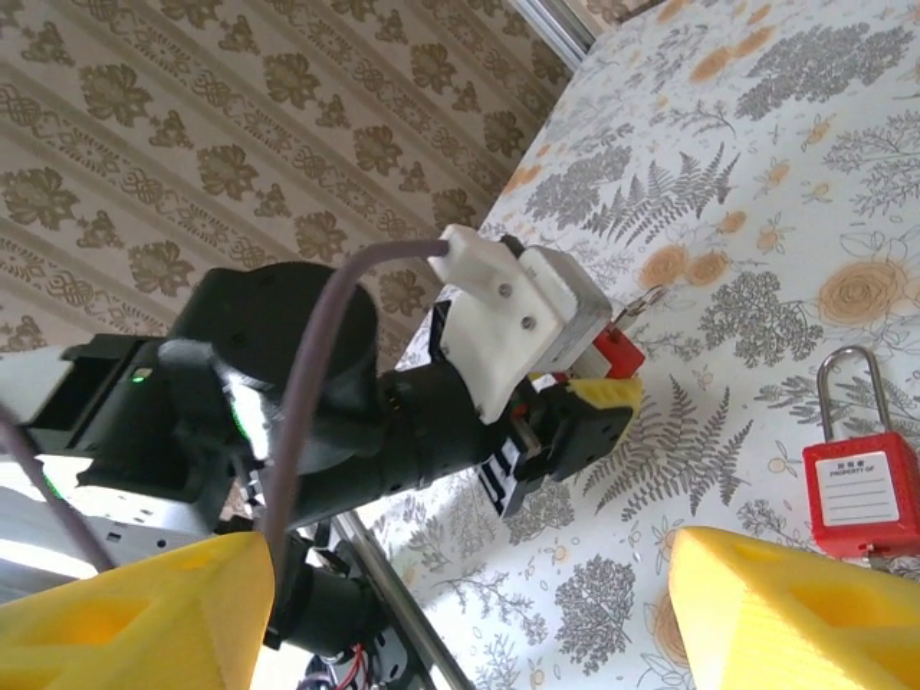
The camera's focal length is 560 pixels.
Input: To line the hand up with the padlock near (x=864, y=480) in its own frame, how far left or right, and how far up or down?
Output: 16.6 centimetres right; 7.7 centimetres down
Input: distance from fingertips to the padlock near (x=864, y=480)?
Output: 21.6 centimetres
